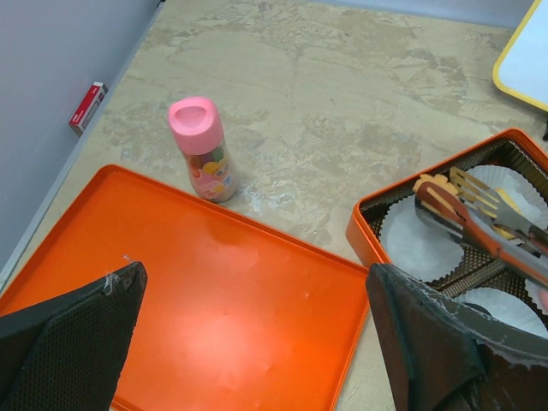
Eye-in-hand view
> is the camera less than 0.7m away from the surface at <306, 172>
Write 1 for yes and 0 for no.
1
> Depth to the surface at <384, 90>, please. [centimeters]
47cm
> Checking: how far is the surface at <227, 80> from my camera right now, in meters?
0.48m
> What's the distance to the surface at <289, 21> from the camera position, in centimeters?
53cm
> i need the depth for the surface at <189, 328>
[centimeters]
34cm
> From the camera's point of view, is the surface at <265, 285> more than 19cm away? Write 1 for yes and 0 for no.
1
